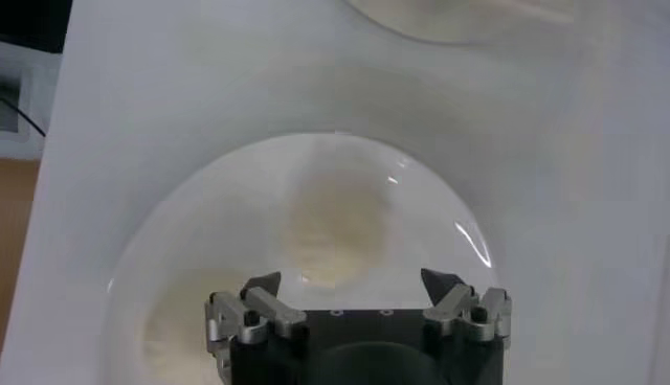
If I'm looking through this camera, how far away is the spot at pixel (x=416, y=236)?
about 29.3 cm
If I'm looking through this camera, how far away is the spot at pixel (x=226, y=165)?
about 24.7 cm
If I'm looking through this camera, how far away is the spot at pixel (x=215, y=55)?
about 26.7 cm
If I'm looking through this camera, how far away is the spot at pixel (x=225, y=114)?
about 26.8 cm
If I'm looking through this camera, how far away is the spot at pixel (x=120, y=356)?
about 24.5 cm
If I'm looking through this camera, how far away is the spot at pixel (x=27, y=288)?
about 24.0 cm
